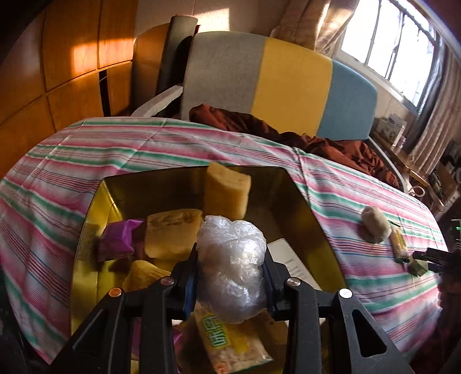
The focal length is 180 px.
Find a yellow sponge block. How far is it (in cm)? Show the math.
Pixel: (228, 191)
Endpoints: (204, 188), (248, 195)
Size in pixels = sqrt((248 - 204)**2 + (195 - 188)**2) = 45 px
Physical size ~ 5.5 cm
Depth = focal length * physical size / size in pixels = 180 * 5.5 / 45 = 22.0 cm
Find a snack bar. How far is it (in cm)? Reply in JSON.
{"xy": [230, 342], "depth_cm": 11.9}
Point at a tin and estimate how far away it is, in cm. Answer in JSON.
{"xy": [300, 198], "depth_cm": 22.5}
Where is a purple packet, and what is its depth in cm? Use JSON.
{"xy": [118, 240], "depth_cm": 16.1}
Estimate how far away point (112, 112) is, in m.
0.806
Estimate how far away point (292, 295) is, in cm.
6.9
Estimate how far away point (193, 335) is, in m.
0.141
